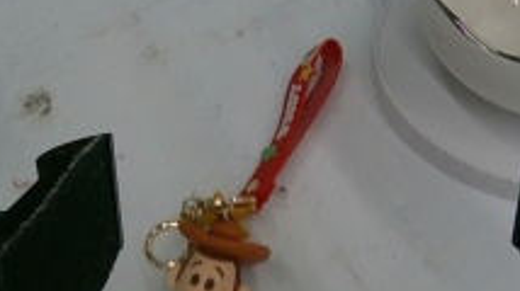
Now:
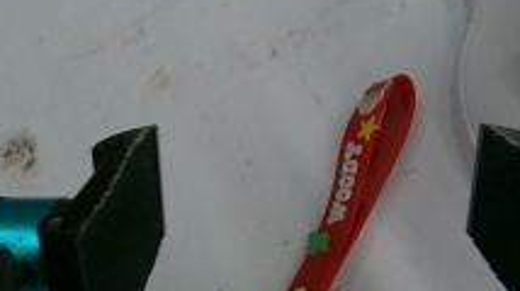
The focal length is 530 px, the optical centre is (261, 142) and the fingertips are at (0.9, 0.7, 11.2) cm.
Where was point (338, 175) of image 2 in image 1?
[285, 107]
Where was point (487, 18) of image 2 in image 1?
[396, 6]
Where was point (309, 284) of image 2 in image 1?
[261, 177]
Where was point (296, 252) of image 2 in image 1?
[253, 161]
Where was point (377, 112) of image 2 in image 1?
[313, 62]
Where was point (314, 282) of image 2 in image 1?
[265, 175]
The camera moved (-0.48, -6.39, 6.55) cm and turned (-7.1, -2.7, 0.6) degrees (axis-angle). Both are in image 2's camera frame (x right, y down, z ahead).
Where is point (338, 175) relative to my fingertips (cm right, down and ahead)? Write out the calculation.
In image 1: (285, 107)
Lens distortion: small
Corrected for the turn = (285, 107) rotated by (7.1, 2.7, -0.6) degrees = (310, 40)
Disparity in y = 40 - 175 = -135 px
Pixels from centre = 40 - 142 = -102 px
Depth = (focal length * move down - pixels from centre * move ahead) / disparity = (530 * (-6.39) - (-102) * 6.55) / (-135) = (-3386.7 - (-668.1)) / (-135) = -2718.6 / (-135) = 20.1 cm
Right of the camera = (x - centre x) * depth / focal length = (338 - 261) * 20.1 / 530 = 2.9 cm
Down from the camera = (y - centre y) * depth / focal length = (175 - 142) * 20.1 / 530 = 1.3 cm
Offset = (right, down, depth) - fingertips = (2.9, 1.3, 20.1) - (0.9, 0.7, 11.2) = (2.0, 0.6, 8.9) cm
Would closing now pinch that exact spot? no
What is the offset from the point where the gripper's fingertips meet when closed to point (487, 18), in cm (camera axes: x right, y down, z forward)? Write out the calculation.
In image 1: (396, 6)
Lens distortion: small
Corrected for the turn = (396, 6) rotated by (7.1, 2.7, -0.6) degrees = (427, -71)
Disparity in y = -71 - 18 = -89 px
Pixels from centre = -71 - 142 = -213 px
Depth = (focal length * move down - pixels from centre * move ahead) / disparity = (530 * (-6.39) - (-213) * 6.55) / (-89) = (-3386.7 - (-1395.15)) / (-89) = -1991.55 / (-89) = 22.4 cm
Right of the camera = (x - centre x) * depth / focal length = (487 - 261) * 22.4 / 530 = 9.6 cm
Down from the camera = (y - centre y) * depth / focal length = (18 - 142) * 22.4 / 530 = -5.2 cm
Offset = (right, down, depth) - fingertips = (9.6, -5.2, 22.4) - (0.9, 0.7, 11.2) = (8.7, -5.9, 11.2) cm
Would closing now pinch that exact spot? no
